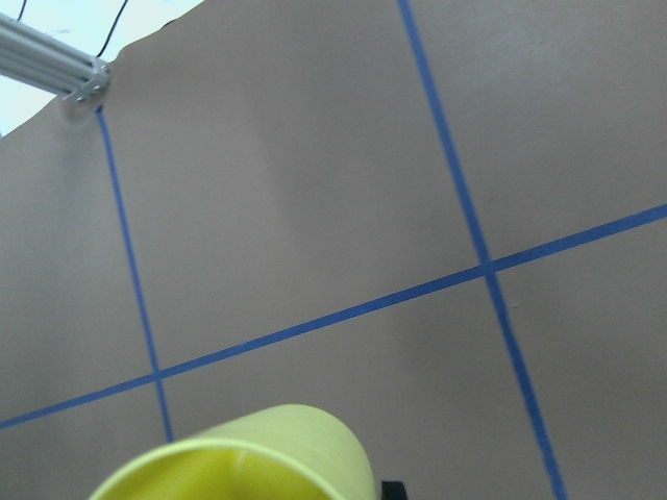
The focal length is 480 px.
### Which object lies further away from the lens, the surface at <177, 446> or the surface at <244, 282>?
surface at <244, 282>

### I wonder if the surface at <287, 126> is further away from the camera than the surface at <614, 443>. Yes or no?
yes

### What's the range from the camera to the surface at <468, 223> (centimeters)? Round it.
44

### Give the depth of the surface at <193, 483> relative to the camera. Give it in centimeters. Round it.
13

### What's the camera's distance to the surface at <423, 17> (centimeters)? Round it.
46

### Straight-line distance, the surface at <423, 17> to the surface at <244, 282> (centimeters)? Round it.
33

